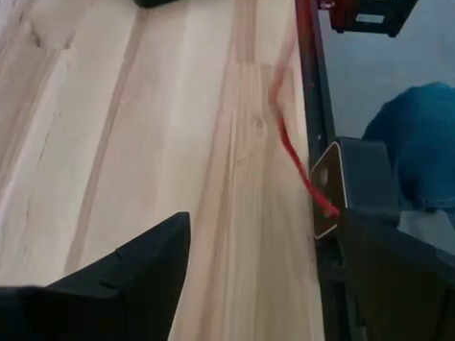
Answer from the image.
Q: What's the left-right separation from the fingertips to the black frame rail at pixel (x=311, y=101) in mm?
A: right: 43 mm
Q: How far must the jaws travel forward to reach the level of the black frame rail at pixel (x=311, y=101) in mm?
A: 142 mm
